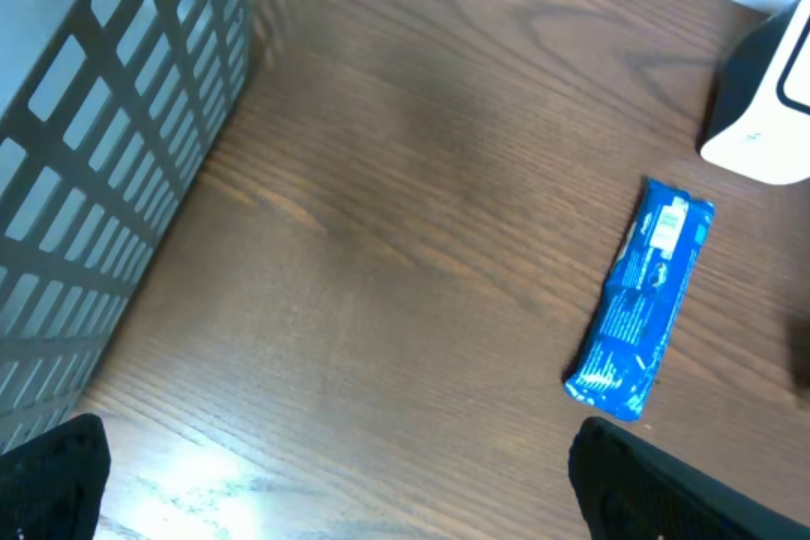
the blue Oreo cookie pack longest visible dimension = 18.5 cm
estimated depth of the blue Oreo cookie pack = 37.1 cm
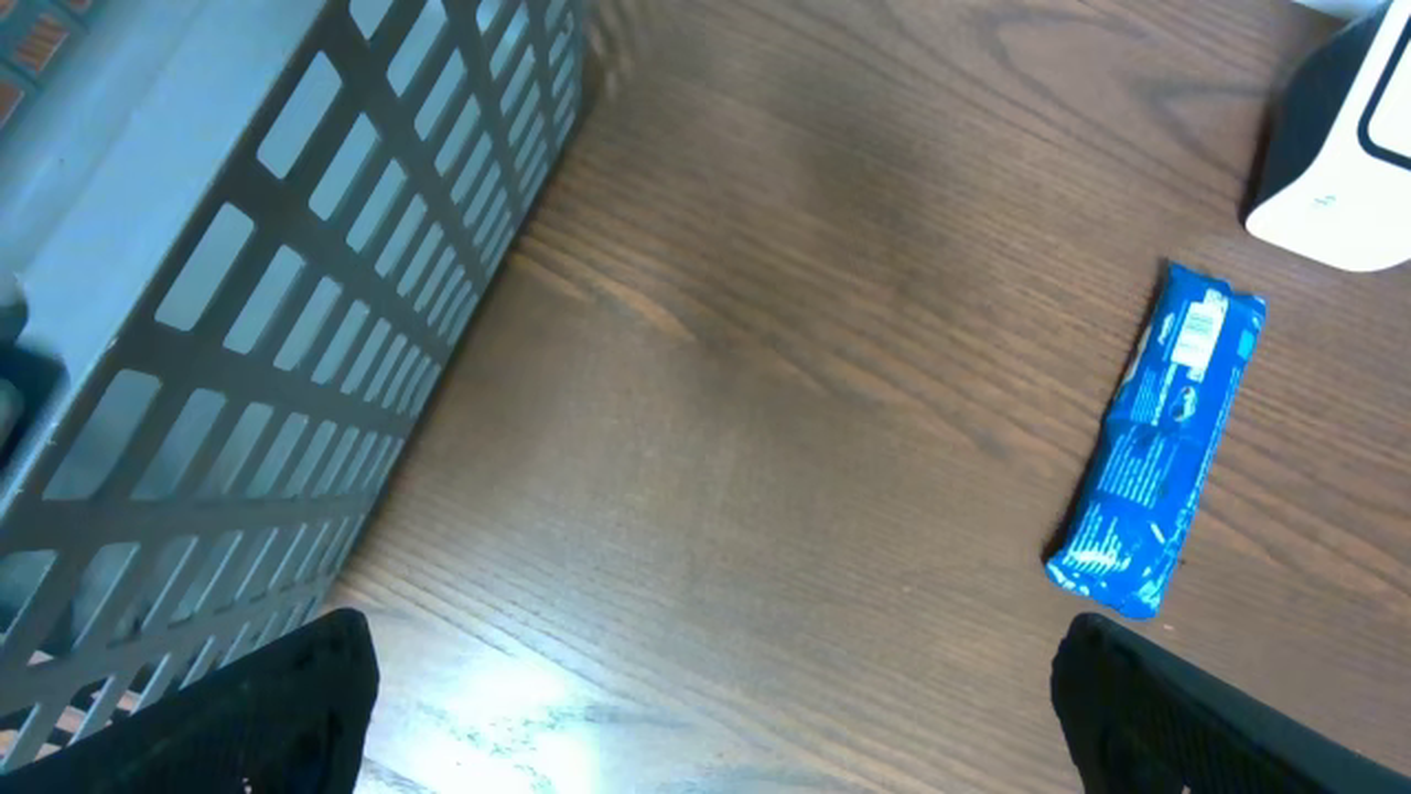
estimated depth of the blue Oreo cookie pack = 37.1 cm
